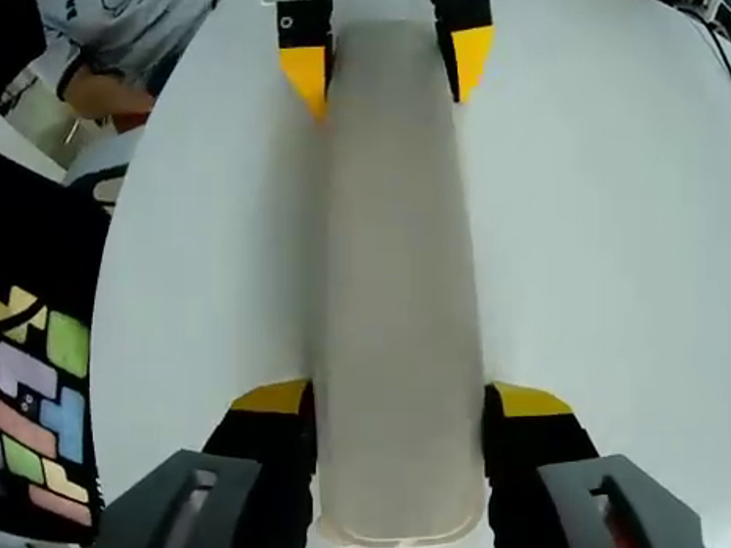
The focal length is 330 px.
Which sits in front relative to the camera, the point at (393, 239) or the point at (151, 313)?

The point at (393, 239).

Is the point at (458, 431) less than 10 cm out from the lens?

Yep.

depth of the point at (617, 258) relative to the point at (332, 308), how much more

Approx. 2.6 cm.

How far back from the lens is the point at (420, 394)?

Approx. 8.9 cm.

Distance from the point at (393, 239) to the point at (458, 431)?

Approx. 6.1 cm.

